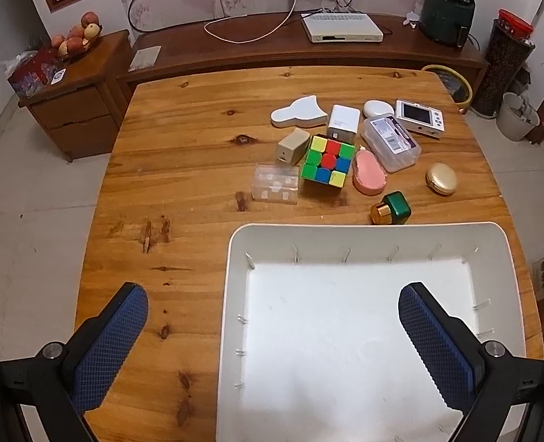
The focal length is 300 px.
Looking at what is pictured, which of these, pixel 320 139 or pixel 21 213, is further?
pixel 21 213

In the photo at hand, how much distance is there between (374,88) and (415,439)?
55.5 cm

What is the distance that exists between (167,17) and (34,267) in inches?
52.42

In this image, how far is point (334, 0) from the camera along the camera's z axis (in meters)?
1.127

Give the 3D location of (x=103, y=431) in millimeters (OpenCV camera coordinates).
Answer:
(-202, 262, 257)

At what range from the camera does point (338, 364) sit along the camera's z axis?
11.71 inches

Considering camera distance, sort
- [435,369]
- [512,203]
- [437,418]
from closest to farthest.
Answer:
[435,369] < [437,418] < [512,203]

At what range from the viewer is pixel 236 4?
1140mm

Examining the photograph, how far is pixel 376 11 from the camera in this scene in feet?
3.870

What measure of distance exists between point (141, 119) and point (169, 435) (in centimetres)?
49.3

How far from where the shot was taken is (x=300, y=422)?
0.882 feet

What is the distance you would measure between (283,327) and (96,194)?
47.57 inches

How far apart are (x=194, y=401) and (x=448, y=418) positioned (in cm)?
29.3

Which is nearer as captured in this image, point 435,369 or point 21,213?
point 435,369

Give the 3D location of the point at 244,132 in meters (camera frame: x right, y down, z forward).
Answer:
(-0.043, -0.138, 0.454)

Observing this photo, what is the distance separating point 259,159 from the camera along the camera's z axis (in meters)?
0.429

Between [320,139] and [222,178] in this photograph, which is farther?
[222,178]

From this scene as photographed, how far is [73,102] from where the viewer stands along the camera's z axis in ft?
3.192

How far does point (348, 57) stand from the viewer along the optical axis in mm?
1033

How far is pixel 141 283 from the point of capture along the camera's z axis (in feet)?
1.140

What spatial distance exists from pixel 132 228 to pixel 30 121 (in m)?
1.975

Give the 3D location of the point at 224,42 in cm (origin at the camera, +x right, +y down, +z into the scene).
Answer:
(-19.9, -73.6, 107.8)

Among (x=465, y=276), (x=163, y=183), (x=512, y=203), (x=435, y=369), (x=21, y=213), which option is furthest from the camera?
(x=21, y=213)
